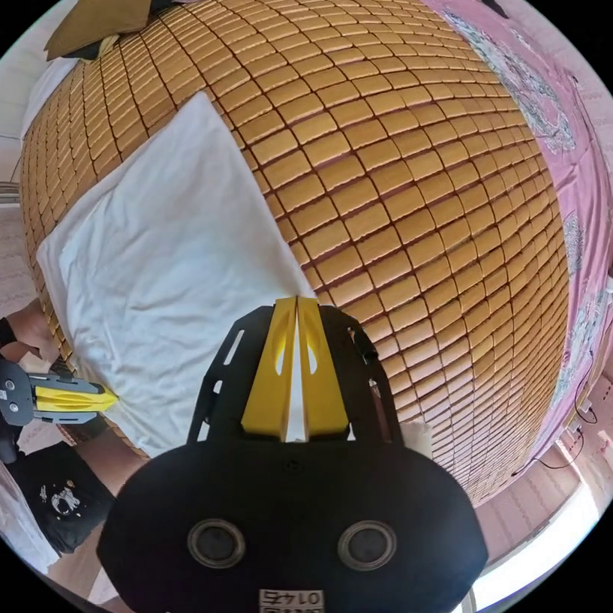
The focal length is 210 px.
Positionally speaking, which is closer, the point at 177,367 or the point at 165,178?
the point at 165,178

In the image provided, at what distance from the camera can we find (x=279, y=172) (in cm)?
16.4

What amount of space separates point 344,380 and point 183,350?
0.207 m

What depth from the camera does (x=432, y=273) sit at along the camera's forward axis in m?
0.192

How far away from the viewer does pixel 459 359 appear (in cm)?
22.0

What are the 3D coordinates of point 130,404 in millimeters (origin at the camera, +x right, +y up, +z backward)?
(-270, -156, -237)

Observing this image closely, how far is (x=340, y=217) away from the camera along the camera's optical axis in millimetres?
177

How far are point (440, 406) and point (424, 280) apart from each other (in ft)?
0.591

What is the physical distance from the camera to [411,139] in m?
0.154

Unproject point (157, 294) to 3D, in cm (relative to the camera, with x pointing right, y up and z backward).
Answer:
(-16.0, 1.2, -19.2)

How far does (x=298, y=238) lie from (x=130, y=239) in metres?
0.183

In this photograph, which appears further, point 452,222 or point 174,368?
point 174,368

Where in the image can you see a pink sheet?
(533, 82)

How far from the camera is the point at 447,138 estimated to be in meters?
0.151

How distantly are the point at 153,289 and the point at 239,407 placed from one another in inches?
7.75

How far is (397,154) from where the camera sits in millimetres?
159

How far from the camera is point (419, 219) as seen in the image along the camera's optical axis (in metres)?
0.177
